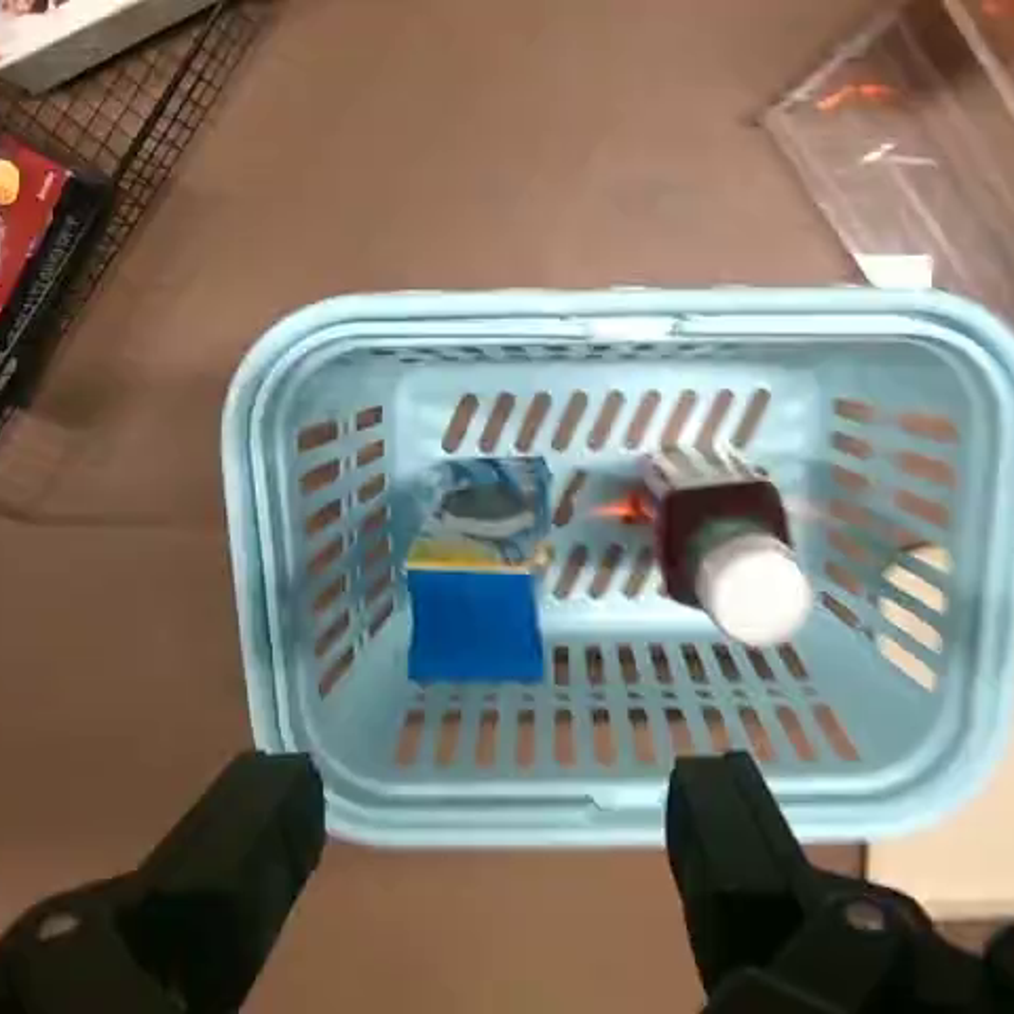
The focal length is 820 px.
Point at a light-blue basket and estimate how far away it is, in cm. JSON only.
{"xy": [892, 410], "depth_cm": 39.7}
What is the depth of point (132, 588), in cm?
51.7
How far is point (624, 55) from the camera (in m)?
0.448
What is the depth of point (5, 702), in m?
0.535
